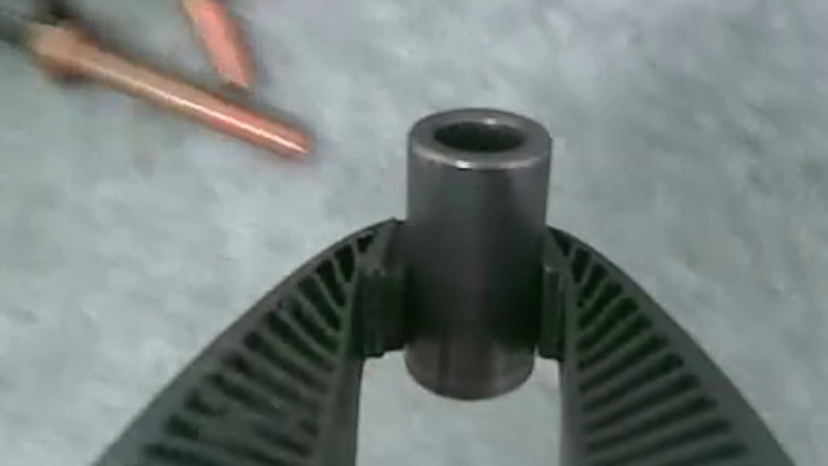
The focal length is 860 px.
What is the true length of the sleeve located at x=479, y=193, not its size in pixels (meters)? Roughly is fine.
0.04 m
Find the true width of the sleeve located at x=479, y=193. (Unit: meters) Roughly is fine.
0.02 m
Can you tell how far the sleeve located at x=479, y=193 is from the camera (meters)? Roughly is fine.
0.12 m
